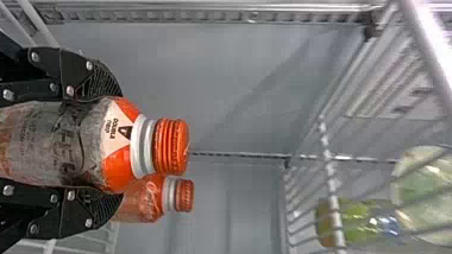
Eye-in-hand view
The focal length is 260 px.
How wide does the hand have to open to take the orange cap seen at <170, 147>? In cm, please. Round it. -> 2
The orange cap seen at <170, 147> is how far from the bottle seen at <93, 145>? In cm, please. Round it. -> 5
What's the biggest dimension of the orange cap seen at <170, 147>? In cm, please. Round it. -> 3
